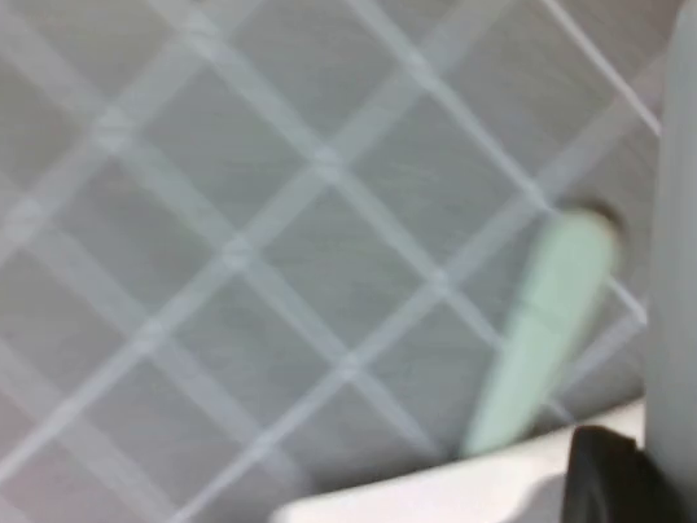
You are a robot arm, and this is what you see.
The surface at (80, 218) to the surface at (289, 25), how far?
=> ~8.7 centimetres.
Could you estimate how far the surface at (623, 386) is from the camera?
=> ~25.7 centimetres.
From where the camera sits, does the surface at (80, 218) lie nearer than the surface at (622, 460)? Reply YES or NO.
=> NO.
distance camera the surface at (68, 440)
=> ~25.6 centimetres.
Give the depth of the surface at (277, 330) relative to the camera.
=> ~25.2 centimetres.
How far from the camera would you say the surface at (289, 25) is?
=> ~23.5 centimetres.
